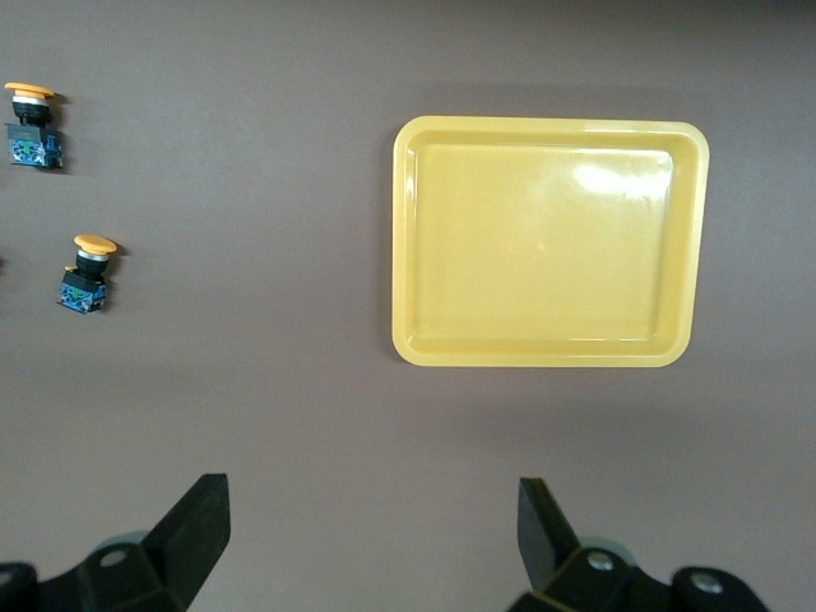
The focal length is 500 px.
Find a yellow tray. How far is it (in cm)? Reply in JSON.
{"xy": [548, 232], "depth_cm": 55.3}
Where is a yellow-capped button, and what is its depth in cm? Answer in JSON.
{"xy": [94, 245], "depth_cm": 51.9}
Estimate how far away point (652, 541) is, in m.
0.62
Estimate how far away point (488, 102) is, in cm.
53.0
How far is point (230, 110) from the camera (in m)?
0.53
